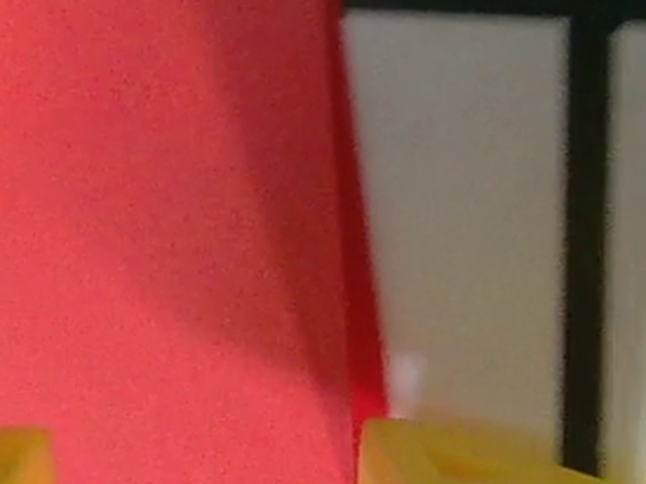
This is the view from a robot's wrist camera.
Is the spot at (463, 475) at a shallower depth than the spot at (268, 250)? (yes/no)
Yes.
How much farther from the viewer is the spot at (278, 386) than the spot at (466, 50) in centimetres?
The range offset of the spot at (278, 386) beyond the spot at (466, 50) is 2.9 centimeters.
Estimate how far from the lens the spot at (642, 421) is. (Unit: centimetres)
Relative to the camera, the spot at (642, 421) sits at a depth of 8.5 centimeters.
